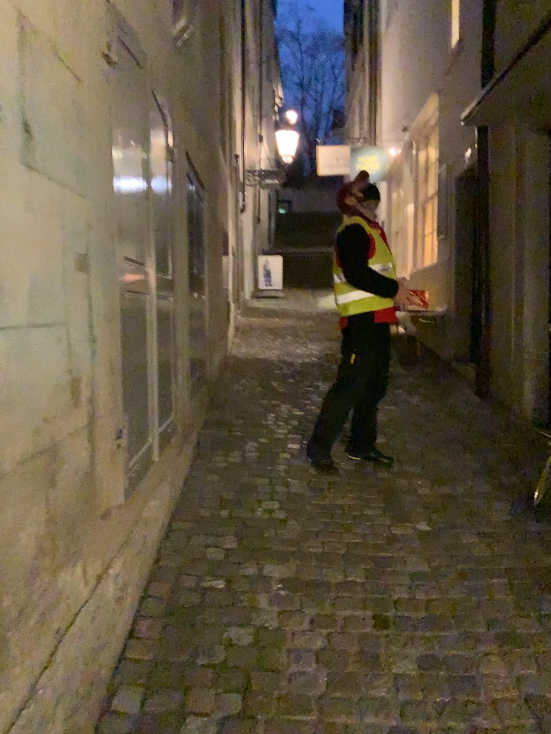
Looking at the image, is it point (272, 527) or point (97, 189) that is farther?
point (272, 527)

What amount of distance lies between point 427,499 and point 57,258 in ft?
7.83

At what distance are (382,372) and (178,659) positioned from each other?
216cm

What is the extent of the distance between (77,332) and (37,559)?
1.84 ft

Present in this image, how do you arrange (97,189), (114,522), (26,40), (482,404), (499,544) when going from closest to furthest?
1. (26,40)
2. (97,189)
3. (114,522)
4. (499,544)
5. (482,404)

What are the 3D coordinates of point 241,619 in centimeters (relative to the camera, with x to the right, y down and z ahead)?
(-11, 90, 210)

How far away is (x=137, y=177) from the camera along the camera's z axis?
2.23m

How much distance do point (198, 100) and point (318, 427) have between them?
7.45 feet

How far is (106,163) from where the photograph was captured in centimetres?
180

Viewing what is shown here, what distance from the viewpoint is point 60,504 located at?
1.41m

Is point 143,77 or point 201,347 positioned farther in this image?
point 201,347

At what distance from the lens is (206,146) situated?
4.27 metres

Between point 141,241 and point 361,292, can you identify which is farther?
point 361,292

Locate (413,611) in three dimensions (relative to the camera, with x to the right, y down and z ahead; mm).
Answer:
(499, 905, 2186)

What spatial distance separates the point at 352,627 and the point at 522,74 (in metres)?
3.72

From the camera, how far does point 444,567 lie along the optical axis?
8.12 ft

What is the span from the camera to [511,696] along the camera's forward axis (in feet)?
5.82

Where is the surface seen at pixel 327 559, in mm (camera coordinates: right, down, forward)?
(220, 835, 2535)

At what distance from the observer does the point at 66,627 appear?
1415 millimetres

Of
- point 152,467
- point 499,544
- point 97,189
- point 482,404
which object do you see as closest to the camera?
point 97,189

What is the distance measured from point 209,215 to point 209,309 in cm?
69

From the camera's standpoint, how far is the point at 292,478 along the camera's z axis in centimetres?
340

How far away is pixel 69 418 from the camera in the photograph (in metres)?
1.48
